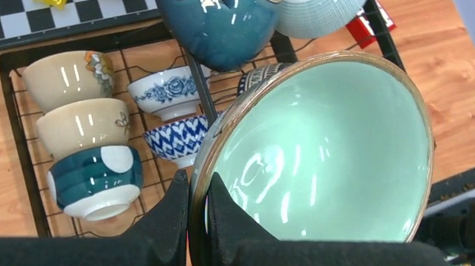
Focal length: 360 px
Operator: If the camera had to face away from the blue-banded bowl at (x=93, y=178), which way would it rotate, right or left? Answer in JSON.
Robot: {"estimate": "right"}
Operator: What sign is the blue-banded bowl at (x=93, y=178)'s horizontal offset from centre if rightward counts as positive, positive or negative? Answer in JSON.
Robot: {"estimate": "negative"}
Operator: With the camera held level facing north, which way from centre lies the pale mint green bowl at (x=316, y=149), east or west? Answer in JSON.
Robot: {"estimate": "east"}
